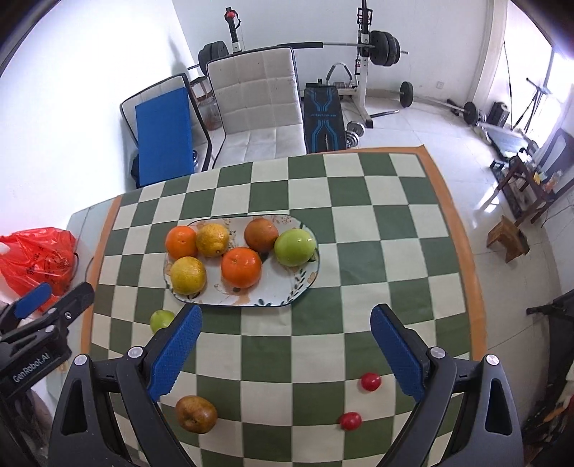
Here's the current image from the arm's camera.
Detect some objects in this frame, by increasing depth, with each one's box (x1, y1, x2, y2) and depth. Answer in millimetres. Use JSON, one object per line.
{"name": "brown round fruit", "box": [175, 396, 218, 434], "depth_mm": 223}
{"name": "small red fruit", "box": [339, 412, 362, 431], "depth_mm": 226}
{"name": "small red fruit", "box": [361, 373, 381, 392], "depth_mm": 250}
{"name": "green apple", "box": [150, 310, 175, 334], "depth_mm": 297}
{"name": "yellow lemon", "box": [170, 256, 206, 295], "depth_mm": 308}
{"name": "orange fruit", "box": [221, 247, 262, 288], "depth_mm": 311}
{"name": "green apple", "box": [274, 229, 316, 267], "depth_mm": 317}
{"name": "brown round fruit", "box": [244, 218, 279, 253], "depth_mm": 328}
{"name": "yellow lemon", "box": [196, 223, 230, 257], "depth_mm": 335}
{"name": "oval floral plate", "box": [164, 214, 319, 307], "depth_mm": 340}
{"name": "orange fruit", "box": [165, 226, 197, 260], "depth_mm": 341}
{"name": "blue board", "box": [135, 88, 194, 186], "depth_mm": 782}
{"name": "white chair", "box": [207, 47, 306, 167], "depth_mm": 828}
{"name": "white chair", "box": [120, 73, 225, 171], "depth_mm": 1009}

